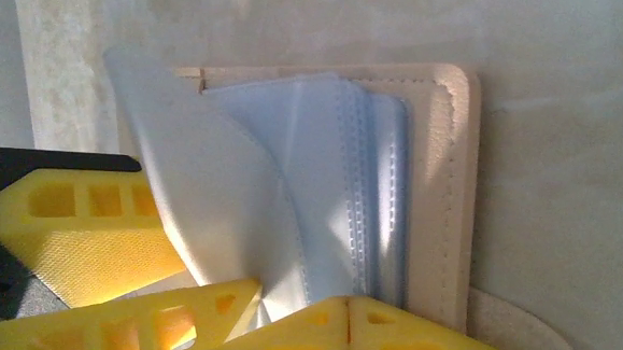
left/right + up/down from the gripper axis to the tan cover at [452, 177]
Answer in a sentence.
Shift 1.9 centimeters right and 3.6 centimeters up.
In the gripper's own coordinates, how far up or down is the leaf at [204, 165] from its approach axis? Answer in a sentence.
You'd move 2.5 centimeters up.
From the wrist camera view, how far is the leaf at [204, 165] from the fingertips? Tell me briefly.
5.1 centimeters in a straight line.
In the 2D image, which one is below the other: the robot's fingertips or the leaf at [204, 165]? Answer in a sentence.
The robot's fingertips appear below the leaf at [204, 165] in the 2D image.
